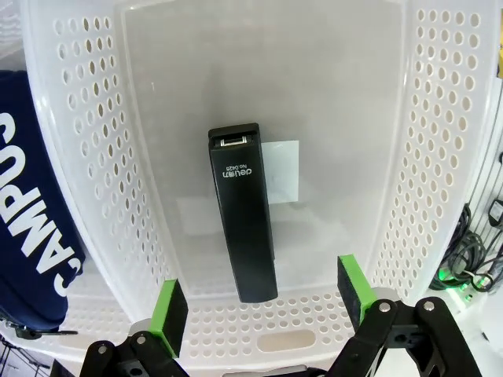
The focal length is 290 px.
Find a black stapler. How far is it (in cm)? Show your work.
Pixel: (242, 214)
Endpoints: (221, 217), (269, 211)
Size in pixels = √((269 - 221)² + (217 - 211)²) = 48 px
True size ≈ 2.8 cm
Depth = focal length × true size / size in pixels = 290 × 2.8 / 48 = 16.9 cm
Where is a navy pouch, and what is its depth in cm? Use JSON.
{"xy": [31, 236], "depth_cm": 16.0}
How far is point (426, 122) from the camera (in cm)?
15.8
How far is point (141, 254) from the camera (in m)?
0.18
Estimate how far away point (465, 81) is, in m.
0.12
